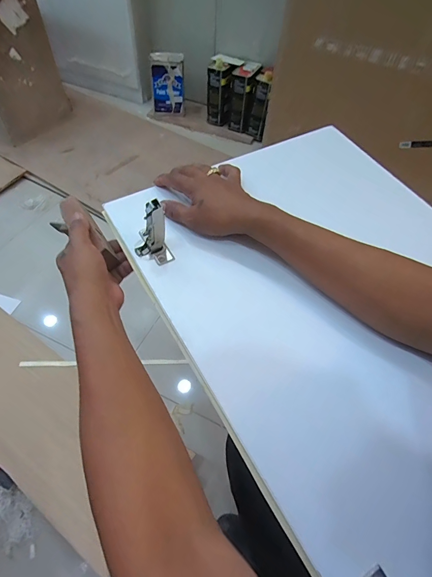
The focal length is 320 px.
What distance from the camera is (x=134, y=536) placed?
213 millimetres

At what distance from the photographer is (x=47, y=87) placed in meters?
1.355

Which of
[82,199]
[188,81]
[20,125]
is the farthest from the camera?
[188,81]

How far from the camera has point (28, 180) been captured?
1.253 meters

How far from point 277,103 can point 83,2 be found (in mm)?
938

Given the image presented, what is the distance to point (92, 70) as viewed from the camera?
1.641m

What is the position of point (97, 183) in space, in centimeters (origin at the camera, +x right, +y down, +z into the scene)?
(-45.9, -40.4, 125.5)

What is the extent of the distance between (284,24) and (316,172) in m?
1.012

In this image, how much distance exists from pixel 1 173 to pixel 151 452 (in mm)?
1355

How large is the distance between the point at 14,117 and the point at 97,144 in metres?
0.320

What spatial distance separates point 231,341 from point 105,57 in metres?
1.767

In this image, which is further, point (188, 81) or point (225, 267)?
point (188, 81)

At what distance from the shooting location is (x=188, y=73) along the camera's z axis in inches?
60.27

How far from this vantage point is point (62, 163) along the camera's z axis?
141.7 cm

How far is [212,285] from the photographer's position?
1.288ft

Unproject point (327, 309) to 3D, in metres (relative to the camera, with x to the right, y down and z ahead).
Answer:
(0.133, 0.025, 0.386)

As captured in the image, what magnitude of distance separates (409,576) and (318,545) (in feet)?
0.242

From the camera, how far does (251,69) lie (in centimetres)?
137.4

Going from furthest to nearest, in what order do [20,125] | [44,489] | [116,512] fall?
1. [20,125]
2. [44,489]
3. [116,512]

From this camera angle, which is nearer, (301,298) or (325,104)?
(301,298)

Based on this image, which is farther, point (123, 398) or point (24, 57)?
point (24, 57)

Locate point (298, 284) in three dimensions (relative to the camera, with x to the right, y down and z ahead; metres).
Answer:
(0.102, -0.005, 0.403)

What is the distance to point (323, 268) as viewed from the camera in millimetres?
371
